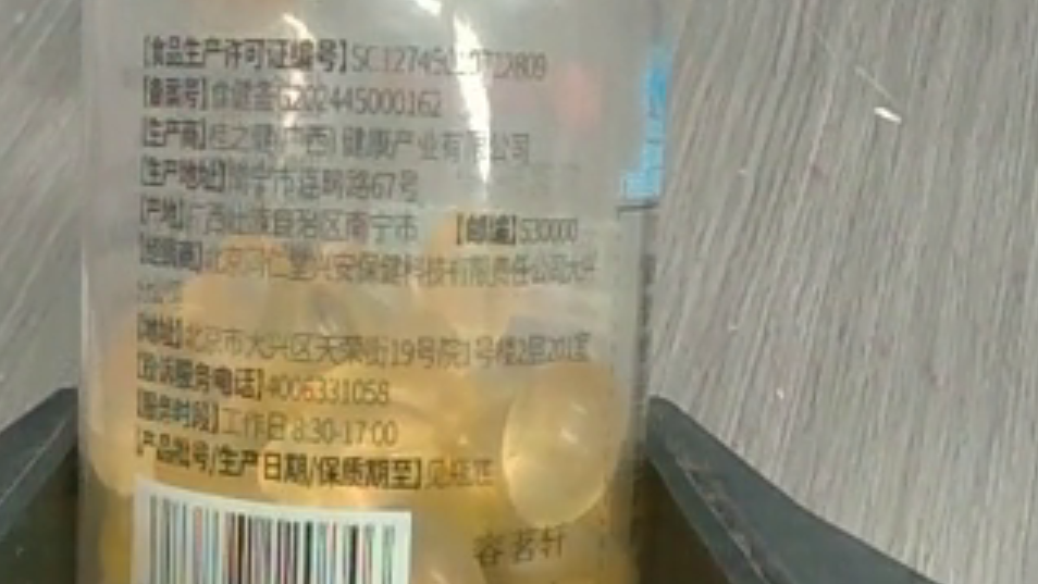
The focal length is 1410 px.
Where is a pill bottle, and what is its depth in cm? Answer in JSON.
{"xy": [367, 278], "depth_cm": 10.3}
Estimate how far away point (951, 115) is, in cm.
44.5
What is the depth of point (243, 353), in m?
0.105
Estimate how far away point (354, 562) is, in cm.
10.4
